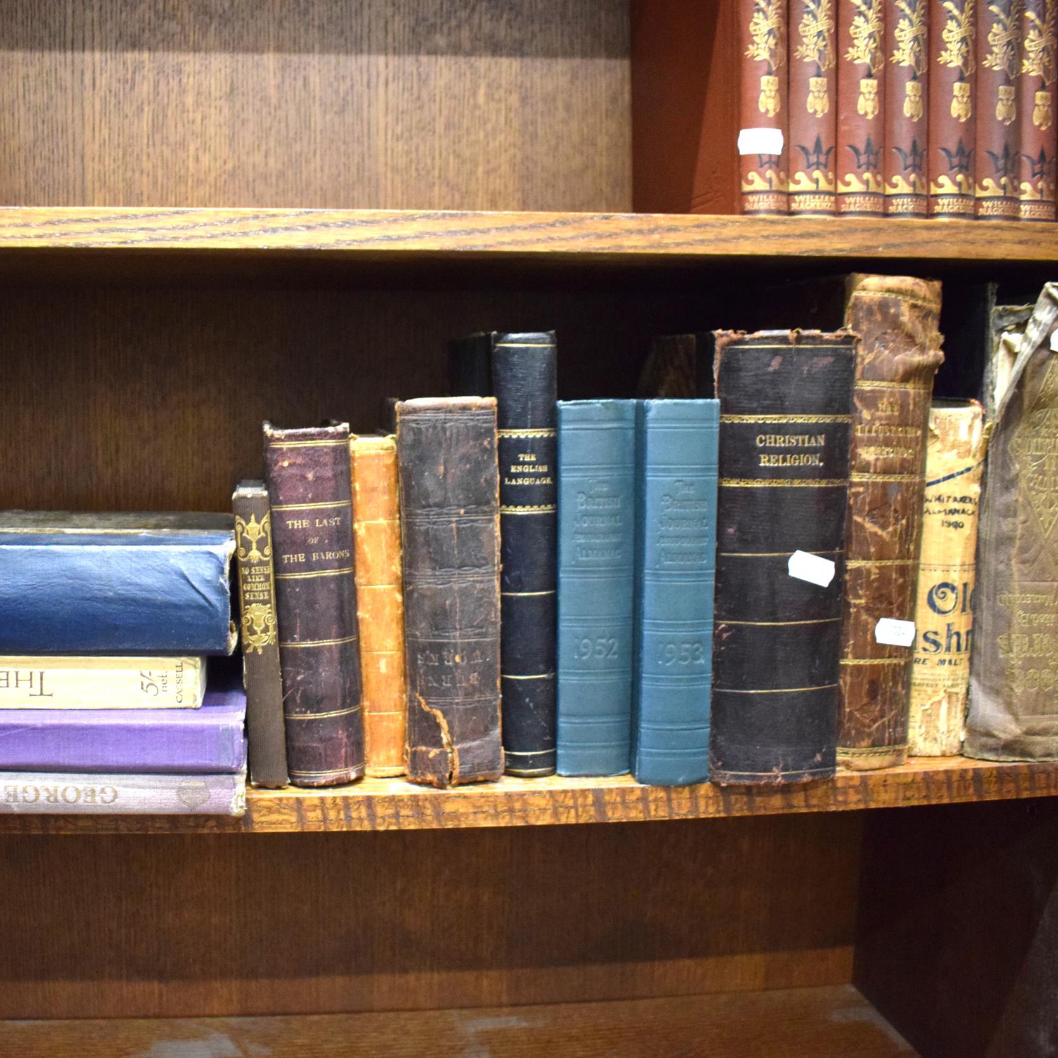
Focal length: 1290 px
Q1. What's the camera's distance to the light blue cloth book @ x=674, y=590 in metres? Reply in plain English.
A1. From where the picture was taken, the light blue cloth book @ x=674, y=590 is about 0.571 m away.

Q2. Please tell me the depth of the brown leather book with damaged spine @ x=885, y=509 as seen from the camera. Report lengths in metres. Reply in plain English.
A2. The range from the camera to the brown leather book with damaged spine @ x=885, y=509 is 0.582 m.

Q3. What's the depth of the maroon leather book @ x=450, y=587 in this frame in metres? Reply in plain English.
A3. The estimated depth of the maroon leather book @ x=450, y=587 from the camera is 0.566 m.

